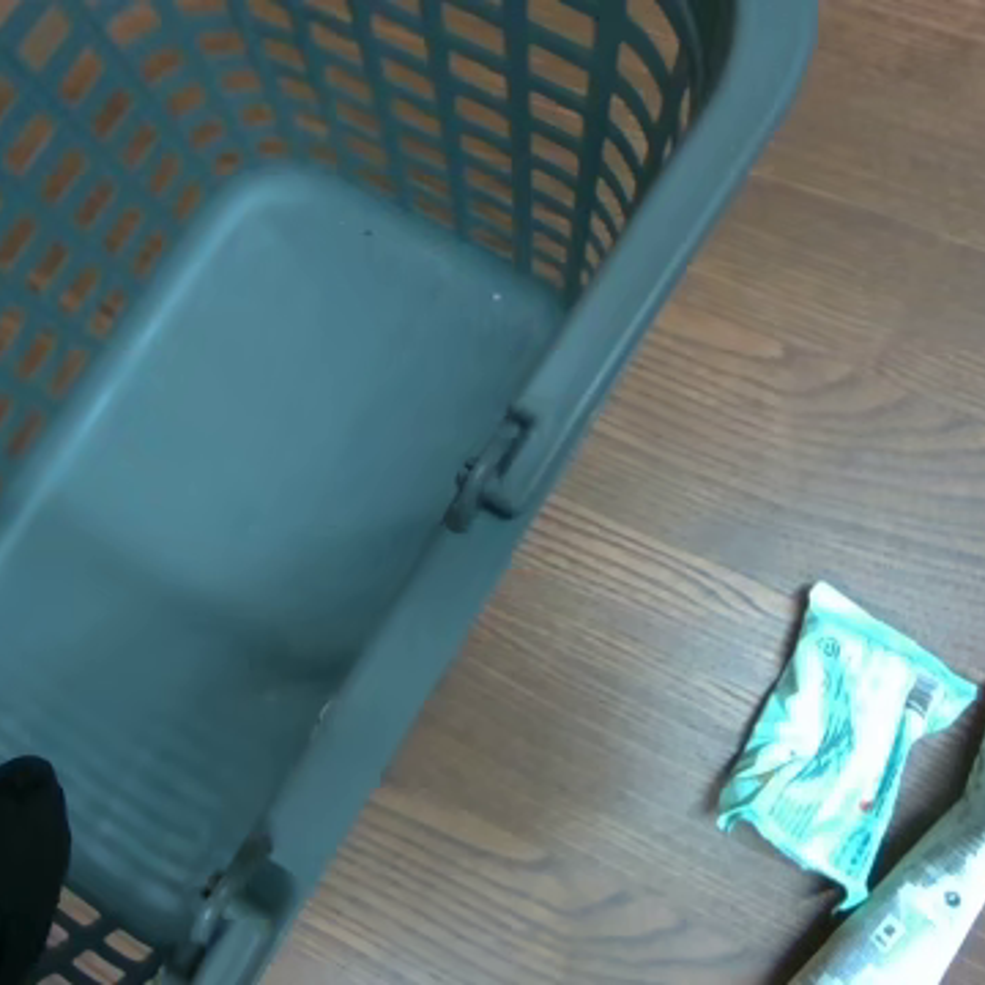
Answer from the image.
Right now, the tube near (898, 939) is 14 inches from the gripper tips.
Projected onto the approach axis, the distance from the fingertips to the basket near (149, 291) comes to 16 inches.
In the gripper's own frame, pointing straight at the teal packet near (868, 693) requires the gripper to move down.
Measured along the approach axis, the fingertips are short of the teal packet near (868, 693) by 10 inches.
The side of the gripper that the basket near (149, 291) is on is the left.
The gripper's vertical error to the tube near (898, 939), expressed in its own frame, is 10 inches down.
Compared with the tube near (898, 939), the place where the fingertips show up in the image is higher.
